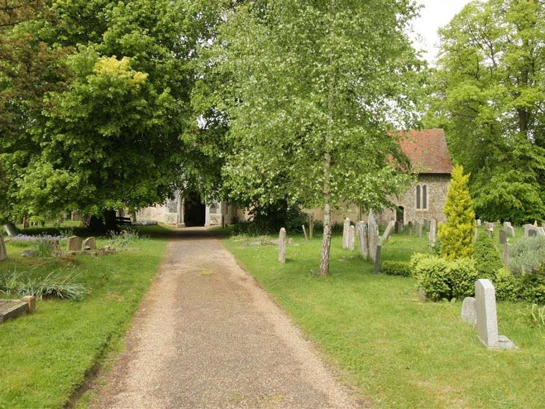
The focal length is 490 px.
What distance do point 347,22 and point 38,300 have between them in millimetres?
9853

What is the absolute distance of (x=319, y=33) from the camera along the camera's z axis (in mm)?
13418

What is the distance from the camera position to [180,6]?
84.6ft

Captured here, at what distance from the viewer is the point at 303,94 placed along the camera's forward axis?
13.6 meters

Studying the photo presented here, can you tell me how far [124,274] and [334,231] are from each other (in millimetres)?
17536

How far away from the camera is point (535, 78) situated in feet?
102

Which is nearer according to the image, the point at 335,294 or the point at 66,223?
the point at 335,294

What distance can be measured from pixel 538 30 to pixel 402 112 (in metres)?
22.5

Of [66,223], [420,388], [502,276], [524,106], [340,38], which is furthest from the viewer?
[66,223]

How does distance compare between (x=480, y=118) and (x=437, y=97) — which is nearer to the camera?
(x=480, y=118)

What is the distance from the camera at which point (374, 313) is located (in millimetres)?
9599

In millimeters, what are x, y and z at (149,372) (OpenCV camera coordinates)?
(-1673, 2294, 6668)

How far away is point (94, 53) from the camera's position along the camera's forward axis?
2277 centimetres

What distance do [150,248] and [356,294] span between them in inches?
487

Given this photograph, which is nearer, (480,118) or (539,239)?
(539,239)

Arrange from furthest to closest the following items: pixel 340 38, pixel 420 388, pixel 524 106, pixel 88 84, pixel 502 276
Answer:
pixel 524 106 → pixel 88 84 → pixel 340 38 → pixel 502 276 → pixel 420 388

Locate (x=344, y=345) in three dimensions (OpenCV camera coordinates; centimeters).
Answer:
(113, 221, 767)

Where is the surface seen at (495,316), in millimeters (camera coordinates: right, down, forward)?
(3352, 1681, 7294)

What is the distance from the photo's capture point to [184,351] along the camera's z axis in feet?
24.8

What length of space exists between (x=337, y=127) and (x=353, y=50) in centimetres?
224

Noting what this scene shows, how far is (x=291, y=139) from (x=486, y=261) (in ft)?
18.5

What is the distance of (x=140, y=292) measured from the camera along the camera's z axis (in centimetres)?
1207

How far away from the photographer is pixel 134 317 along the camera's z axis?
9.82 metres
